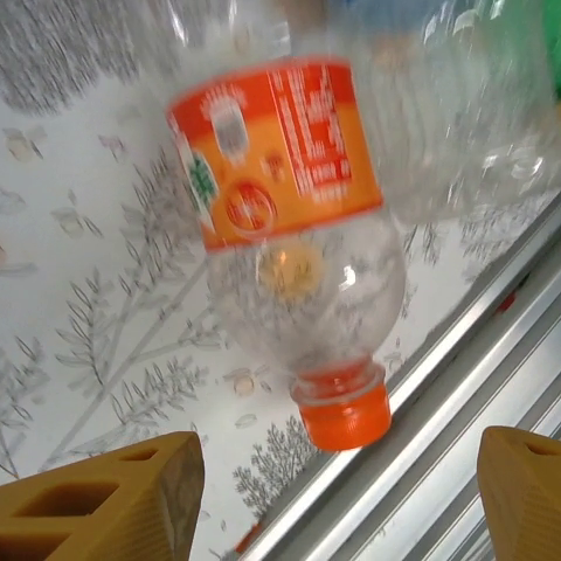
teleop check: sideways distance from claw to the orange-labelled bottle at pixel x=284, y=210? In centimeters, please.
I need to move sideways to line up with the orange-labelled bottle at pixel x=284, y=210, and the move is 1.4 centimeters to the left.
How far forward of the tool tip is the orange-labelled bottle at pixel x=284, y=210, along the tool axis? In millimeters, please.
The orange-labelled bottle at pixel x=284, y=210 lies ahead of the gripper tips, along the gripper axis, by 44 millimeters.
